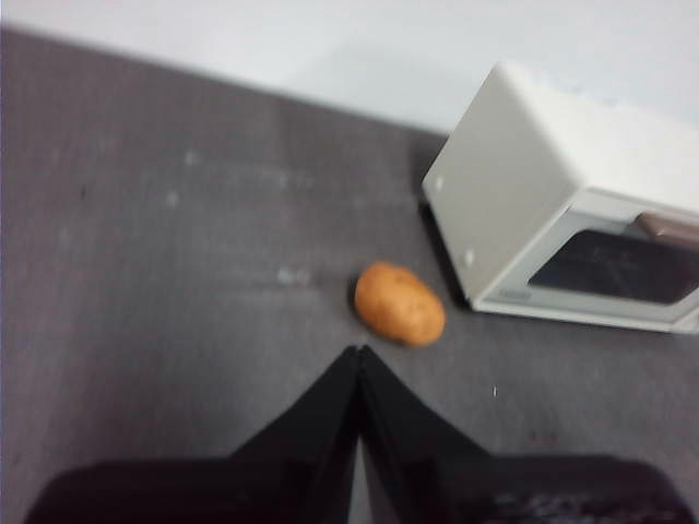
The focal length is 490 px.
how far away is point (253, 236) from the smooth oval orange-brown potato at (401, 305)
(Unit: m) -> Approximately 0.167 m
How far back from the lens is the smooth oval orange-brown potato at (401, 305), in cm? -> Approximately 45.3 cm
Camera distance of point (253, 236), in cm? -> Approximately 50.2 cm
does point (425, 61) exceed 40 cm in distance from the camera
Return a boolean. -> True
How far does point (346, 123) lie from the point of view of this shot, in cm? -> Approximately 71.9 cm
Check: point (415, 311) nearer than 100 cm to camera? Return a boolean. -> True
